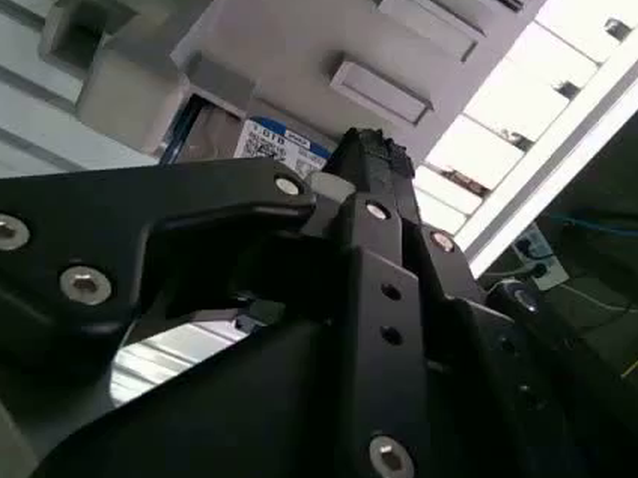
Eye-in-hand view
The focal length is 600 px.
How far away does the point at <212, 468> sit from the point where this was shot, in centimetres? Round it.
About 6 cm

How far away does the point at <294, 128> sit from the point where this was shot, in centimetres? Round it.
About 33 cm

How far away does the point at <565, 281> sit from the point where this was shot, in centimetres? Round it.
About 143 cm

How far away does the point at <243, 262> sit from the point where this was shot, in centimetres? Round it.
About 11 cm

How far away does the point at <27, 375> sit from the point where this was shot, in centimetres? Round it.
About 7 cm

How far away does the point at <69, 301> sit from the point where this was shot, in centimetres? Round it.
About 7 cm

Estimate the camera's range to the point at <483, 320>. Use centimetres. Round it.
About 10 cm

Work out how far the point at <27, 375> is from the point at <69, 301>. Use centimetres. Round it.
About 1 cm

